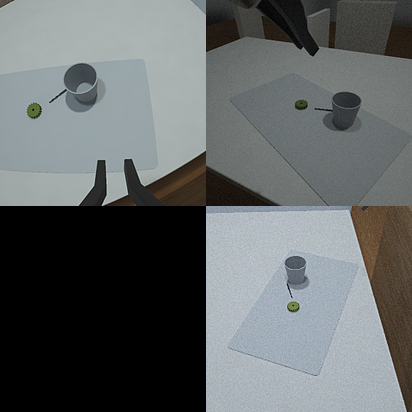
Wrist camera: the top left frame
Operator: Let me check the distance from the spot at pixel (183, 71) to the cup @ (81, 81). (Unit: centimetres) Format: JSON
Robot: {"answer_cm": 28}
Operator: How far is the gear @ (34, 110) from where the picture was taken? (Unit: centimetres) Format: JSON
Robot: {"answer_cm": 47}
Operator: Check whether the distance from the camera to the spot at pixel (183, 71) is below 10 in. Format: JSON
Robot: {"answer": false}
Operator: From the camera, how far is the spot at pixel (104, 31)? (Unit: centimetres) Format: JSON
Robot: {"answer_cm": 57}
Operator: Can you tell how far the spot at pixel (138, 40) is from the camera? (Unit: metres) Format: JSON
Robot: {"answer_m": 0.54}
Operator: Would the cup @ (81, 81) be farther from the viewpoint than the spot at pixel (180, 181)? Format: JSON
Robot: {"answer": false}
